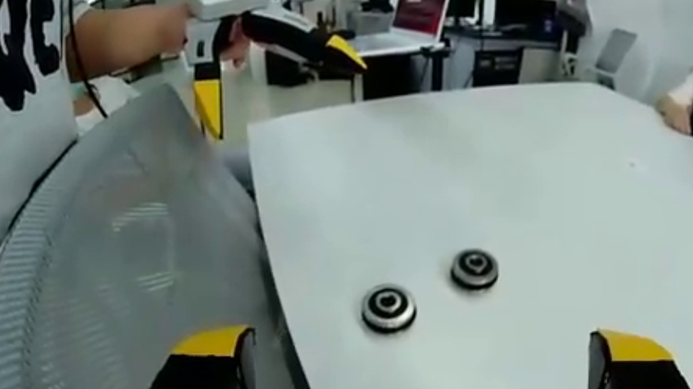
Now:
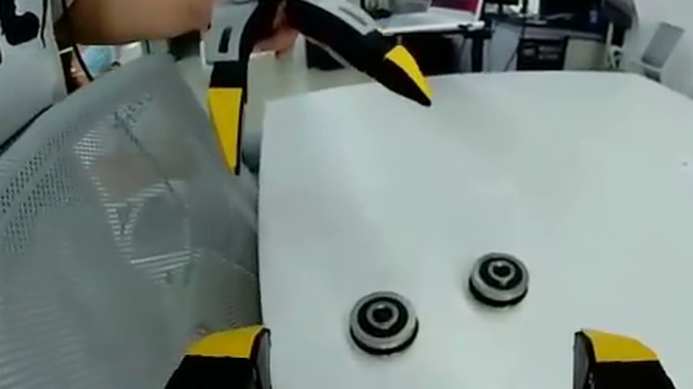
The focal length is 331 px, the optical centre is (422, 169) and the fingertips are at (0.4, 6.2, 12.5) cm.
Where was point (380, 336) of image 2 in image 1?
[386, 318]
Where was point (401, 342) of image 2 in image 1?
[404, 322]
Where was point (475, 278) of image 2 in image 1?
[456, 269]
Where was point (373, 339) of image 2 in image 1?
[381, 320]
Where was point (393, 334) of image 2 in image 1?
[397, 316]
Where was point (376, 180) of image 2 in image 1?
[356, 191]
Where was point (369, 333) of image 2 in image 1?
[378, 315]
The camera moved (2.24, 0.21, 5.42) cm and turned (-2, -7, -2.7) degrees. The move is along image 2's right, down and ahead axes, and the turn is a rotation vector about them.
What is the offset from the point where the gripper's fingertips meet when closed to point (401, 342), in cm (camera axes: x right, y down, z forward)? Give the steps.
Match in image 1: (404, 322)
Lens distortion: noticeable, but triangulation still works here
Corrected for the turn = (404, 322) rotated by (2, 7, 2.7) degrees = (438, 308)
Shift in x = 438 - 401 = 37 px
Pixels from centre = 438 - 422 = 16 px
Depth = (focal length * move right - pixels from centre * move ahead) / shift = (331 * 2.24 - 16 * 5.42) / 37 = (741.44 - 86.72) / 37 = 654.72 / 37 = 17.7 cm
Right of the camera ~ -1.2 cm
Down from the camera ~ 10.3 cm
Offset = (right, down, depth) - fingertips = (-1.2, 10.3, 17.7) - (0.4, 6.2, 12.5) = (-1.6, 4.1, 5.2) cm
Would the fingertips close on that exact spot? no
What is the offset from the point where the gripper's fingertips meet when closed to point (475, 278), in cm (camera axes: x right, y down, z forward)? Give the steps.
Match in image 1: (456, 269)
Lens distortion: too large to triangulate
Depth by eye ~ 21.9 cm
Right of the camera ~ 3.6 cm
Down from the camera ~ 7.6 cm
Offset = (right, down, depth) - fingertips = (3.6, 7.6, 21.9) - (0.4, 6.2, 12.5) = (3.2, 1.4, 9.4) cm
Would the fingertips close on that exact spot? no
